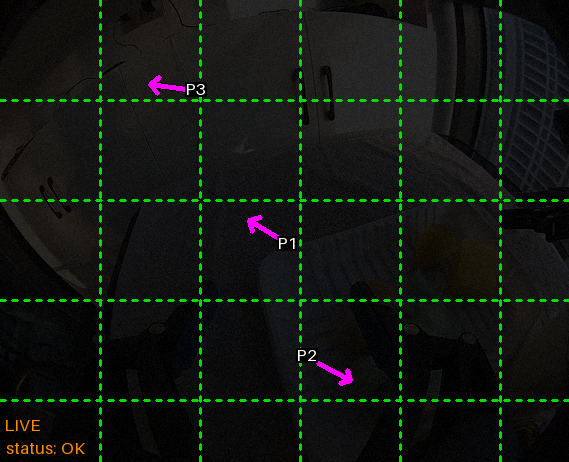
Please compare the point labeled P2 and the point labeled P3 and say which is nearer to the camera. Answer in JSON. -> {"value": "point labeled P2"}
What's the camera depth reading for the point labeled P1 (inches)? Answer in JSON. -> {"value_in": 11.3}
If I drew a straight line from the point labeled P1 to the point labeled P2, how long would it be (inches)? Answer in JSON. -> {"value_in": 8.7}
